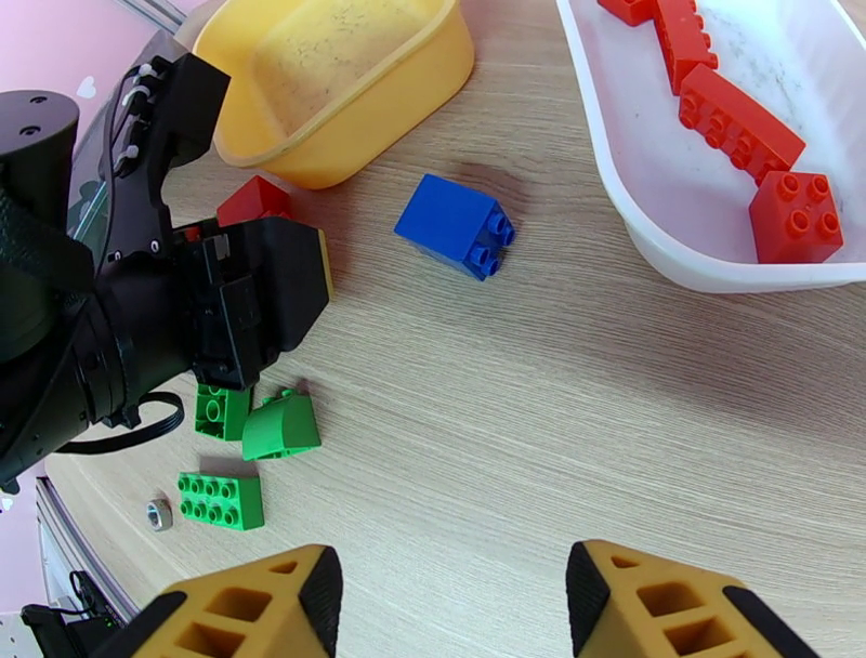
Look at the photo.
Prompt: Taking the yellow tray @ x=335, y=78 as the fixed target, in which direction, right or left, must the white tray @ x=644, y=156 travel within the frame?
Response: Left

Prompt: Assuming the blue lego @ x=455, y=224 stays put, should the yellow tray @ x=335, y=78 be carried down or up in the picture to reach it?
Response: Down

Prompt: left or right: which way does the red lego @ x=735, y=124 go to reach the blue lego @ x=455, y=224?
Response: Left

Prompt: Is the blue lego @ x=455, y=224 under 8.6 cm across? (Y/N)
Response: Y

Prompt: Is the yellow tray @ x=335, y=78 closer to the camera than the red lego @ x=735, y=124? Answer closer if so, farther if not.
Response: Farther

Prompt: To place the red lego @ x=735, y=124 at the blue lego @ x=455, y=224, would a person move it down or up in the picture?
Response: Down

